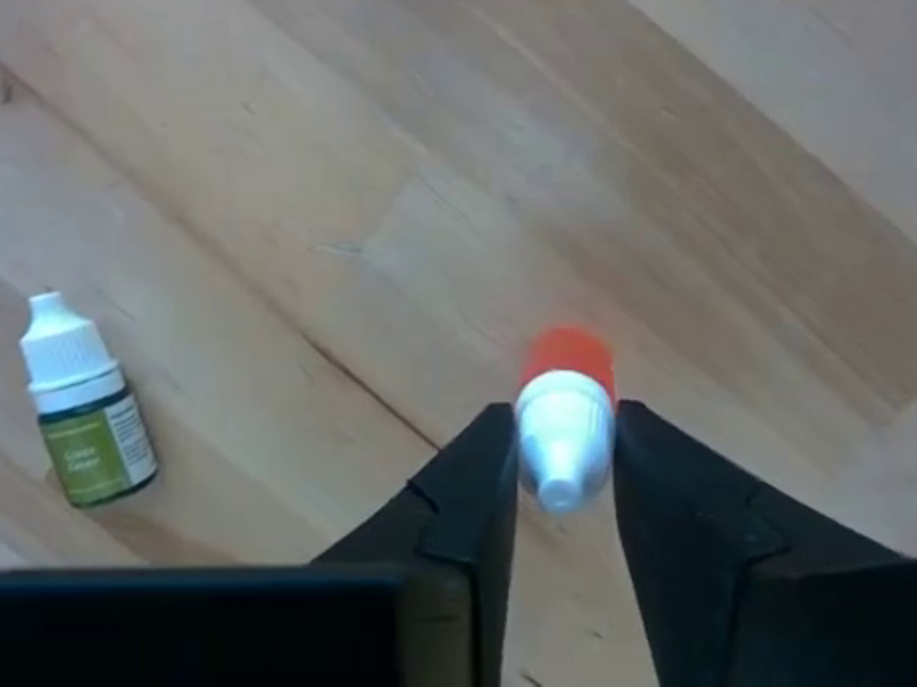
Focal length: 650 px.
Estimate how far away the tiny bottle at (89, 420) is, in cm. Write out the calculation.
Physical size ≈ 4.9 cm
Edge pixels: (45, 294), (116, 498)
Apparent size = √((116 - 45)² + (498 - 294)²) = 216 px
Depth = focal length · physical size / apparent size = 650 · 4.9 / 216 = 14.7 cm
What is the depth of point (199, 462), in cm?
16.1
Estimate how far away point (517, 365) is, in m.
0.14
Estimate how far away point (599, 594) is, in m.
0.15
